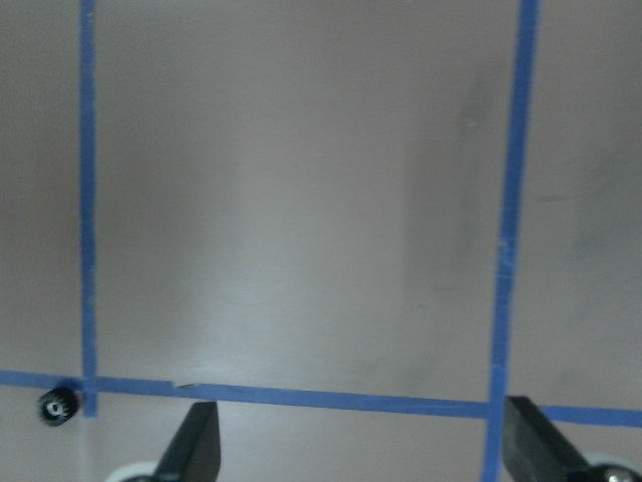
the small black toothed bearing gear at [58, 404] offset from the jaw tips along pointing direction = 0.12 m
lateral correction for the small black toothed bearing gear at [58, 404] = left
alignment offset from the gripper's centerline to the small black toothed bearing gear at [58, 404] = 0.18 m to the left, 0.06 m down
